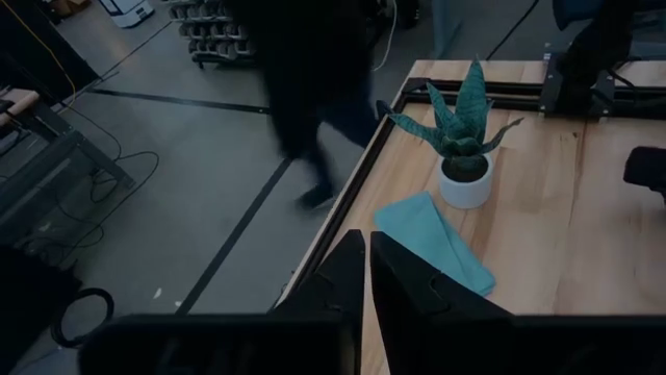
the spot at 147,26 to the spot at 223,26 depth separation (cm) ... 153.2
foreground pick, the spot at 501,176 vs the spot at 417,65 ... spot at 501,176
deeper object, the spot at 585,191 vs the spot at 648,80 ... spot at 648,80
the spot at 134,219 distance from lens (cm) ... 224.1
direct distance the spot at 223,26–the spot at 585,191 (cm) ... 307.4
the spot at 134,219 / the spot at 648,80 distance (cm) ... 256.1
